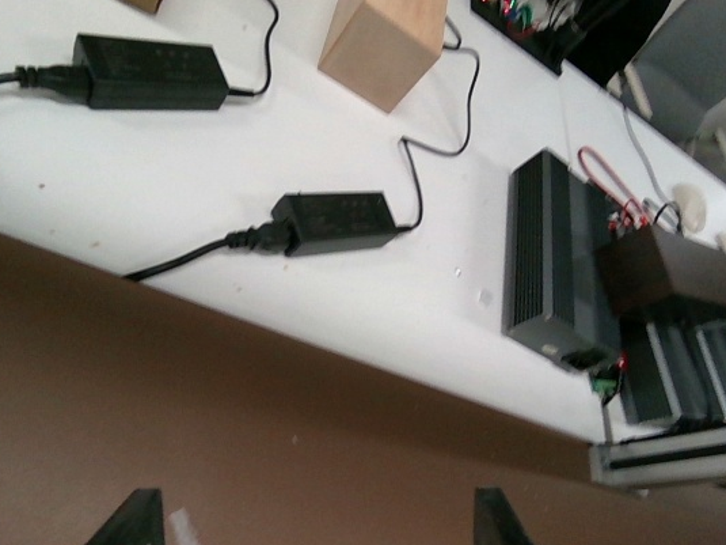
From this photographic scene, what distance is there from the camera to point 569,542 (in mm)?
468

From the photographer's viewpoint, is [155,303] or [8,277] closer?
[8,277]

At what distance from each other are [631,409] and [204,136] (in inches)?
21.01

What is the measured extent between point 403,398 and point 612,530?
0.879 ft

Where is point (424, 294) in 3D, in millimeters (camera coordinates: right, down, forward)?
(58, 21, 506)

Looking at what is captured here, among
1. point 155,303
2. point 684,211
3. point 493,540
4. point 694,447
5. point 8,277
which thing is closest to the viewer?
point 493,540

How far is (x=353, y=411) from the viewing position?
40.3 cm

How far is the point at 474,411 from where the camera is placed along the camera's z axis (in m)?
0.472

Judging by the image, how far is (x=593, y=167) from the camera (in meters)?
0.825

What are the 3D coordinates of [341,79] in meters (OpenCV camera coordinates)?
(-0.023, -0.201, 0.560)

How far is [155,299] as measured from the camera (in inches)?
13.96

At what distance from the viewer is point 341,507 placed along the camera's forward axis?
1.189 feet

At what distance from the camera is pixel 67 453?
0.287 meters

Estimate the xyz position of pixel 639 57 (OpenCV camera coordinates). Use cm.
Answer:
(80.0, -61.8, 155.6)

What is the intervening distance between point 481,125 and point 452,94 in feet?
0.178

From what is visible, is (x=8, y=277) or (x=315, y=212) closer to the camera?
(x=8, y=277)

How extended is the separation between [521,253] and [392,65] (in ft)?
0.782

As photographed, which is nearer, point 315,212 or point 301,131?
point 315,212

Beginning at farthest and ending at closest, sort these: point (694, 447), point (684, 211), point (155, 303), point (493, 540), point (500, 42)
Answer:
point (684, 211)
point (500, 42)
point (694, 447)
point (155, 303)
point (493, 540)

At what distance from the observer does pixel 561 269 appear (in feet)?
1.793

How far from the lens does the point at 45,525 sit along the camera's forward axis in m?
0.266

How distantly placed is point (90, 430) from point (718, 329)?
74.3cm

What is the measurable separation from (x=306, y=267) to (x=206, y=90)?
16.4 centimetres
